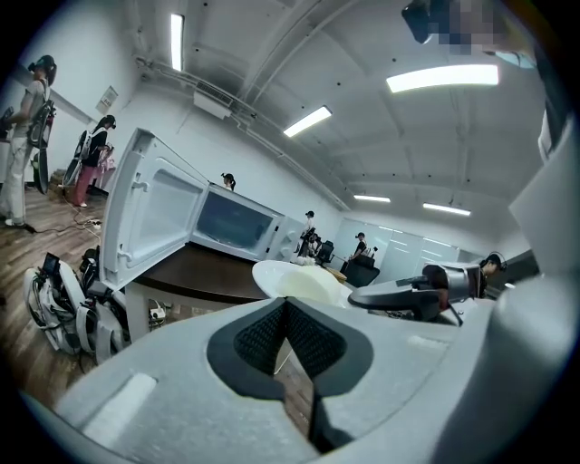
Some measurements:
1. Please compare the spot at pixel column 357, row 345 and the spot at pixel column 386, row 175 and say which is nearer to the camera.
the spot at pixel column 357, row 345
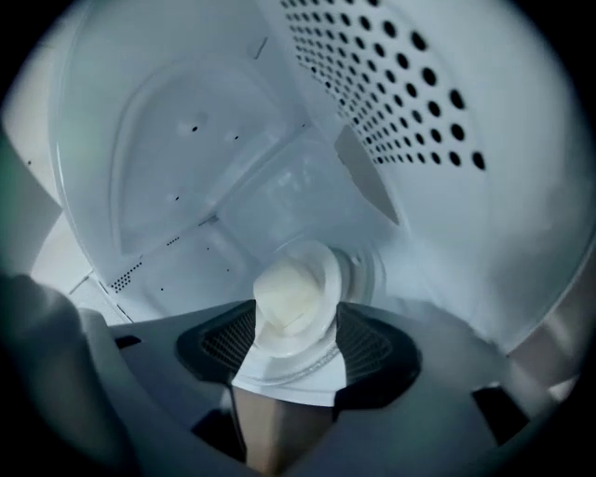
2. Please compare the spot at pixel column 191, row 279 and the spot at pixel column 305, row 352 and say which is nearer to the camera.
the spot at pixel column 305, row 352
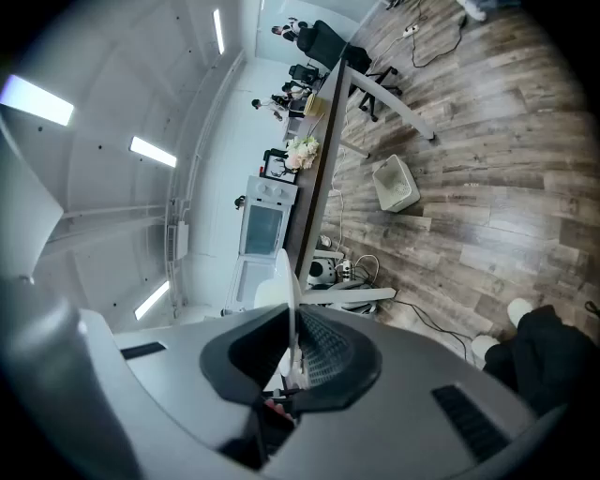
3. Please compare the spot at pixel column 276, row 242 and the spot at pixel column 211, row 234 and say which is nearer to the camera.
the spot at pixel column 276, row 242
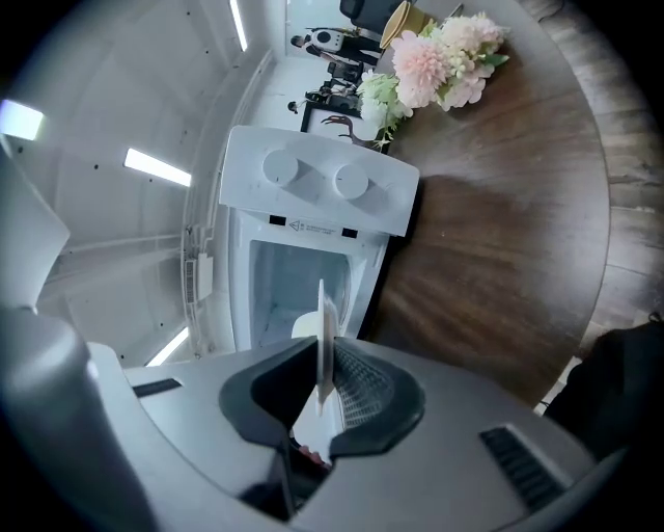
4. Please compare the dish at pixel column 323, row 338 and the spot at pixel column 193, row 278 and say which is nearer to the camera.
the dish at pixel column 323, row 338
